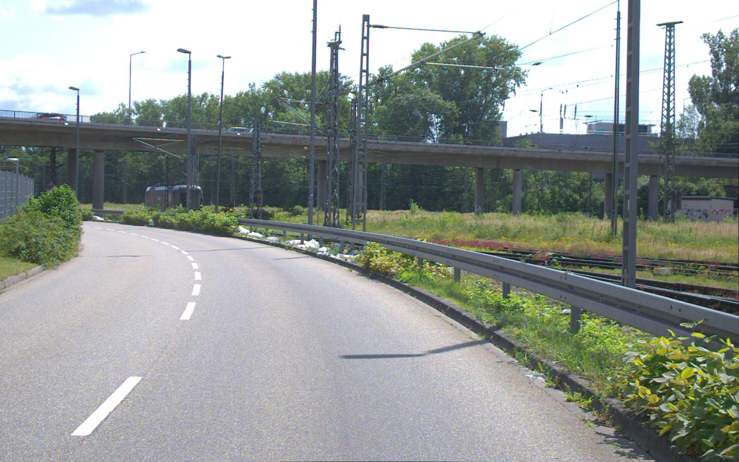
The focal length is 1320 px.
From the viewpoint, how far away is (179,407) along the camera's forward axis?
9.98 metres

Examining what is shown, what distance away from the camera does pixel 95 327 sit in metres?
16.2

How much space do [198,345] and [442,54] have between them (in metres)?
27.4

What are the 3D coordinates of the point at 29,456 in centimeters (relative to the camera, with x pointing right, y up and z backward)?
(-209, -142, -818)

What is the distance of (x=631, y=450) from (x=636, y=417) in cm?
63

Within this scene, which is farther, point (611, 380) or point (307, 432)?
point (611, 380)

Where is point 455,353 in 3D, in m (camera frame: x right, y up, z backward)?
(0.91, -1.29, -13.52)

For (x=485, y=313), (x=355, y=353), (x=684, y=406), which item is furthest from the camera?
(x=485, y=313)

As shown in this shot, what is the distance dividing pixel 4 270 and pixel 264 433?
59.1ft

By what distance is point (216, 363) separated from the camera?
12.6 metres

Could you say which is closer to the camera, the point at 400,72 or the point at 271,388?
the point at 271,388

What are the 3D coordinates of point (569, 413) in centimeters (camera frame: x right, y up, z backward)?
(150, -137, -972)

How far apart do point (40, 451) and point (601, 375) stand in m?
4.54

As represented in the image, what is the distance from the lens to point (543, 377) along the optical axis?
11.5 meters

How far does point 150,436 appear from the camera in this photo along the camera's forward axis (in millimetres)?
8752

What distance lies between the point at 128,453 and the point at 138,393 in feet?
8.49

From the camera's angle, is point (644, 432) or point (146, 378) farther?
point (146, 378)

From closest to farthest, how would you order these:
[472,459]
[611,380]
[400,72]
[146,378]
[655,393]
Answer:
[472,459] → [655,393] → [611,380] → [146,378] → [400,72]

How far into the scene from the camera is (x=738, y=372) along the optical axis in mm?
7349

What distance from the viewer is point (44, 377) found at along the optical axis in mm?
11577

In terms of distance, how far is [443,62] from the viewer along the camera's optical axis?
134ft

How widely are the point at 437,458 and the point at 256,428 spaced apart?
158 centimetres

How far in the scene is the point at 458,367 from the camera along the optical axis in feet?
40.6
